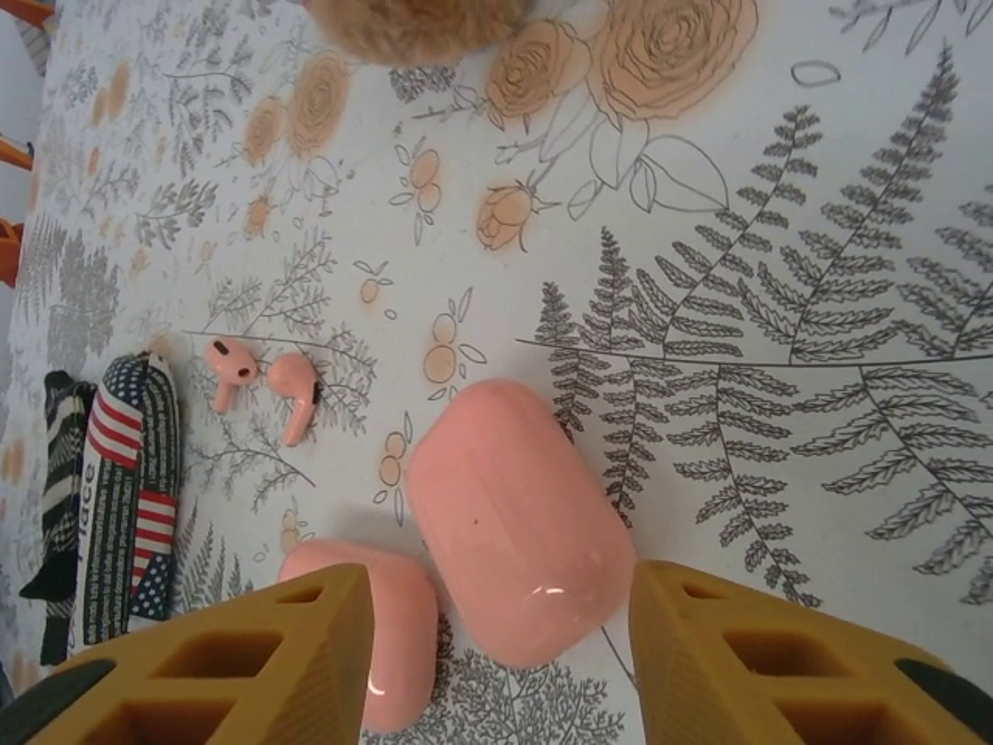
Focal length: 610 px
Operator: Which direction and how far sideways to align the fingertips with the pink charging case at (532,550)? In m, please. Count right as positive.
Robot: +0.006
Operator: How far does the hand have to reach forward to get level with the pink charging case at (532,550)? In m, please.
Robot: 0.024
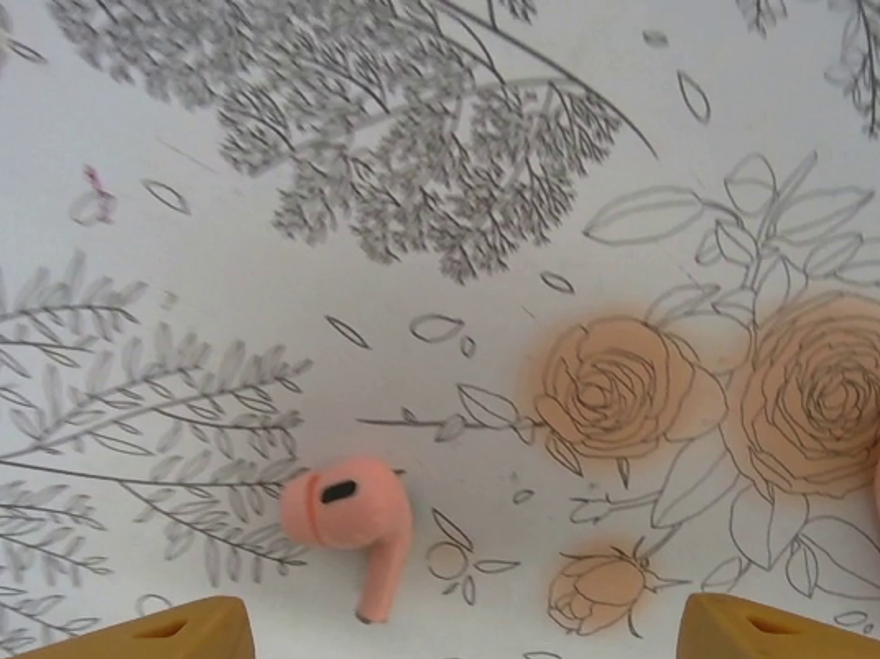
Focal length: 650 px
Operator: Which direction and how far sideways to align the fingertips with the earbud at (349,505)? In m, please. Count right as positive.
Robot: -0.020
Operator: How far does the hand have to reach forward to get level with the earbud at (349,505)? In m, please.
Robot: 0.021
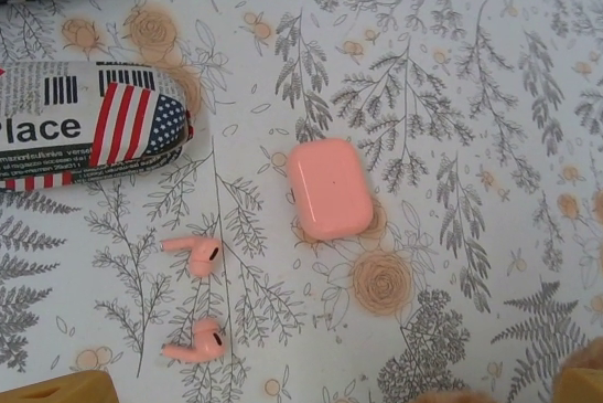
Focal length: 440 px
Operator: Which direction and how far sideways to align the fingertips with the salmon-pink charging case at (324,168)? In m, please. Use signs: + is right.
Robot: -0.006
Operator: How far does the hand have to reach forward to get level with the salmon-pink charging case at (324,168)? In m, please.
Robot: 0.175
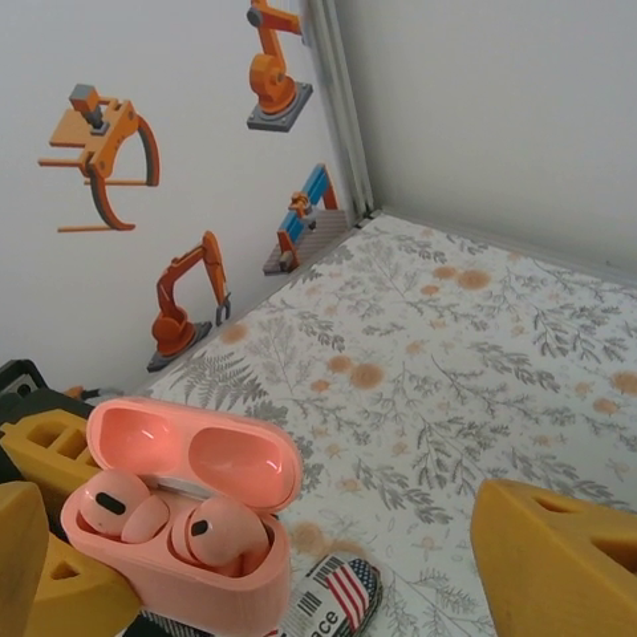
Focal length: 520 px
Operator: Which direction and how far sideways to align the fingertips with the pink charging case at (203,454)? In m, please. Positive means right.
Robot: -0.014
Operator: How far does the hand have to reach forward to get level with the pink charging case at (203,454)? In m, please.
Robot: 0.033
